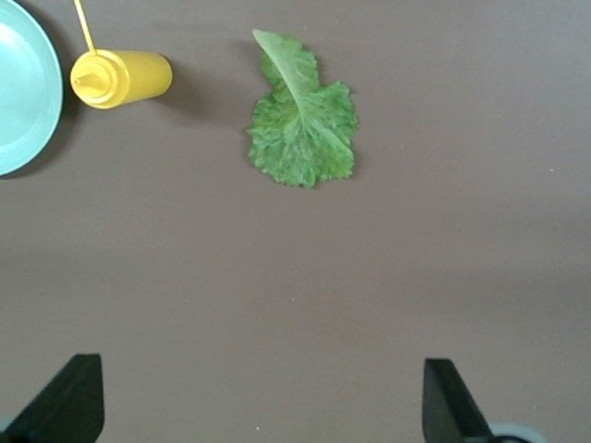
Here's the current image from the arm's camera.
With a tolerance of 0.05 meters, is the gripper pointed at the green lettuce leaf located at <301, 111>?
No.
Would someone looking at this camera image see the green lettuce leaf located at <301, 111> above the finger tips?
Yes.
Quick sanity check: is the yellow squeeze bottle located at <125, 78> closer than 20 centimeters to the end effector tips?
No.
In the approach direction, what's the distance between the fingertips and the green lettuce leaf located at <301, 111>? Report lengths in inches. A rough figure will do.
Approx. 16 inches.
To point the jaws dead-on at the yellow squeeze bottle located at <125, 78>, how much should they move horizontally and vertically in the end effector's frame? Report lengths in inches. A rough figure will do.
Left by 5 inches, up by 4 inches.
